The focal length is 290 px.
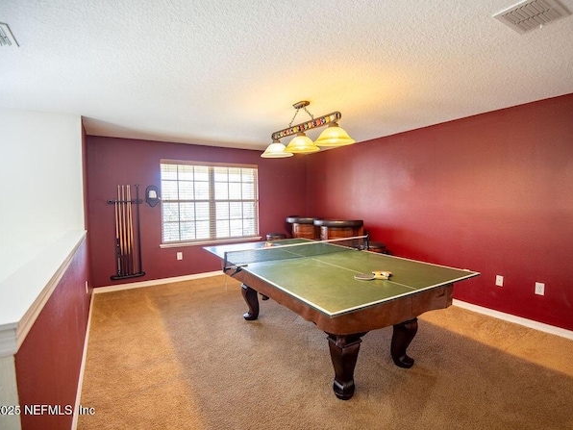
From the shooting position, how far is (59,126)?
3184 mm

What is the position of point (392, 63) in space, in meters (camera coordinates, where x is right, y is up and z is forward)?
(0.77, 1.09, 2.10)

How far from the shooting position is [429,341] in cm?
265

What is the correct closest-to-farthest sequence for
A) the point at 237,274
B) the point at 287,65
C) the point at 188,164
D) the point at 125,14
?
the point at 125,14
the point at 287,65
the point at 237,274
the point at 188,164

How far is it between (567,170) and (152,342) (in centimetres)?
420

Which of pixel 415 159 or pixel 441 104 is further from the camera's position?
pixel 415 159

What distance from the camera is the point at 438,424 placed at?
1.67m

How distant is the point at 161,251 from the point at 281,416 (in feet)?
11.5

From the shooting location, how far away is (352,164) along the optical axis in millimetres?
5008

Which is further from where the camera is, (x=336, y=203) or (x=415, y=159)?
(x=336, y=203)

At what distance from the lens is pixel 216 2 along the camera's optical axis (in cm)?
145

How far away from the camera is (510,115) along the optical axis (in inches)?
121

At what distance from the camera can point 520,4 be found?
1.45 m

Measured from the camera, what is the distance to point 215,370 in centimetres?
224

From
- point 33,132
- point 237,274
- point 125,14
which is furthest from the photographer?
point 33,132

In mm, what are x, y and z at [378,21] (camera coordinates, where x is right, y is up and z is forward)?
(507, 1064, 1601)

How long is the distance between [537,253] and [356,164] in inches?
107

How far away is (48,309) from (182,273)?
368 cm

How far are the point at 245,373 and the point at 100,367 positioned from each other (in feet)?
3.79

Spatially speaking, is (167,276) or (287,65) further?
(167,276)

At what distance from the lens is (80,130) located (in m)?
3.27

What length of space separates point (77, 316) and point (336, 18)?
8.45 ft

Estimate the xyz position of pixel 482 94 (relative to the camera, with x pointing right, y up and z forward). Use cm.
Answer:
(184, 113, 272)
